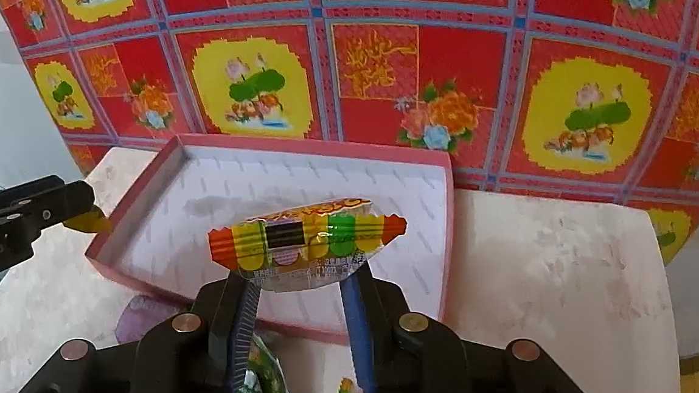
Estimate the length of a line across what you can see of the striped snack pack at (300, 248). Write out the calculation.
True size ≈ 5.0 cm
Edge pixels: (225, 266), (406, 223)
Size in the image = √((406 - 225)² + (266 - 223)²) = 186 px
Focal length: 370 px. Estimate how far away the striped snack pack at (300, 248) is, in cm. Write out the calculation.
Distance = focal length × true size / size in the image = 370 × 5.0 / 186 = 9.9 cm
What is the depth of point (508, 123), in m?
0.266
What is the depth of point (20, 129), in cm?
55.5
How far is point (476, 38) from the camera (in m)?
0.235
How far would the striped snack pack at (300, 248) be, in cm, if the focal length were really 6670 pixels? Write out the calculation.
Distance = focal length × true size / size in the image = 6670 × 5.0 / 186 = 179.3 cm
